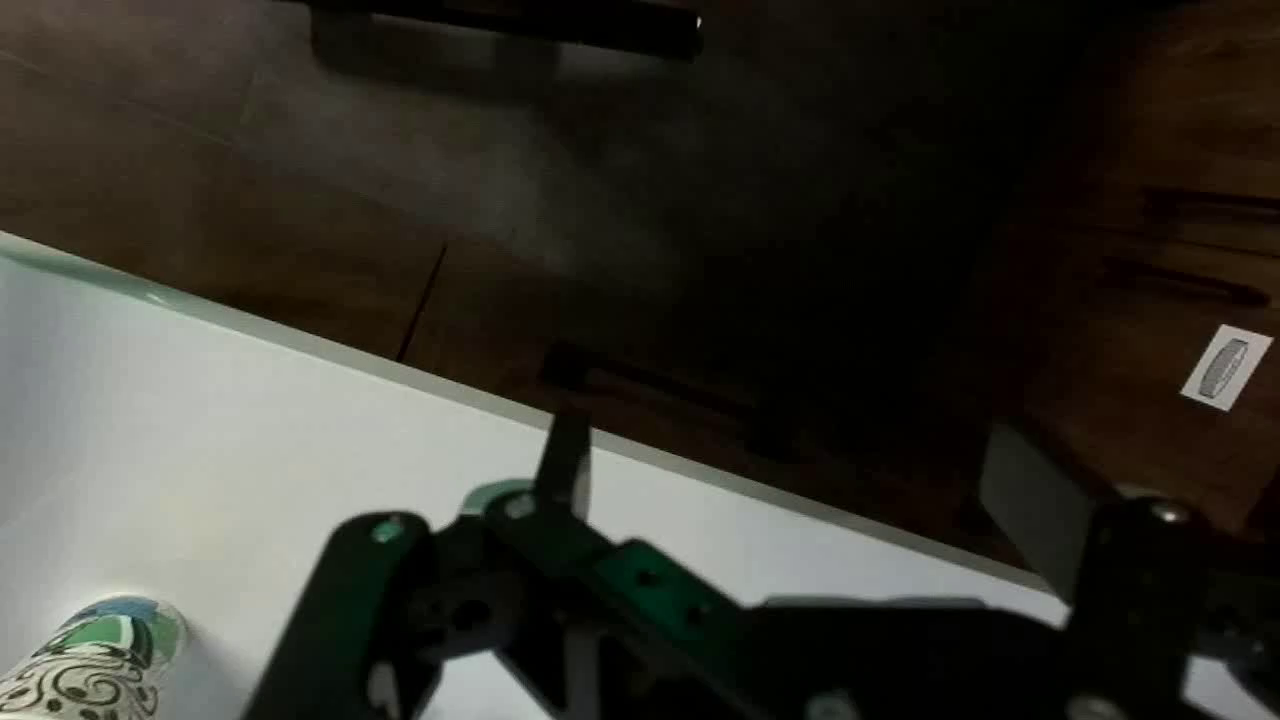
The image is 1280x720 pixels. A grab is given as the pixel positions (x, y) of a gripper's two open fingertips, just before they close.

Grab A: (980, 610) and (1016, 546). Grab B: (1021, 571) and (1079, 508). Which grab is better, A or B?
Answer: A

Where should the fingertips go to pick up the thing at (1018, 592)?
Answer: [[987, 598], [1008, 558]]

